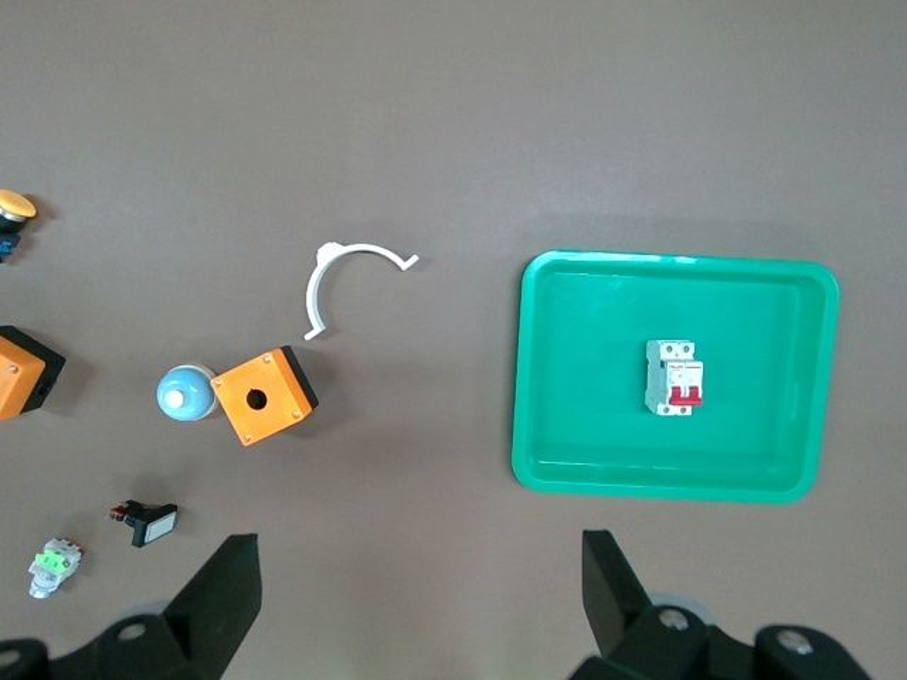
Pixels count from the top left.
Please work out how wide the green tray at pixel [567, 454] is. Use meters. 0.328 m
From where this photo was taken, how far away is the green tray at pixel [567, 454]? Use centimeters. 62.1 cm
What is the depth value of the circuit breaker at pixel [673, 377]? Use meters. 0.541 m
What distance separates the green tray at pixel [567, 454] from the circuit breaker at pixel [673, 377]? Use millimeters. 151 mm
